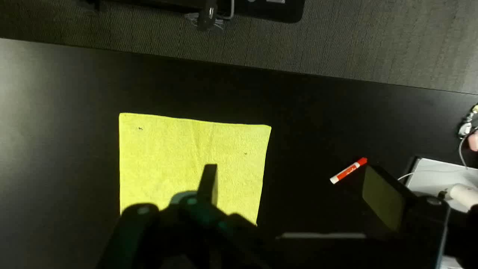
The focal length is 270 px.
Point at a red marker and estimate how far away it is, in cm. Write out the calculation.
Position in the image: (348, 170)
Edge pixels: (331, 181), (367, 158)
Size in the image = √((367 − 331)² + (181 − 158)²) = 43 px
True size ≈ 12.3 cm
Distance from the camera = focal length × true size ÷ size in the image = 270 × 12.3 ÷ 43 = 77.2 cm
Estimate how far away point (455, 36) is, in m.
1.574
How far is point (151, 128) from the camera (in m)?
0.636
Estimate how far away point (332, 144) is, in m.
0.759
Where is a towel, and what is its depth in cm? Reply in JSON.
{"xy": [167, 157], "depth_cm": 66.6}
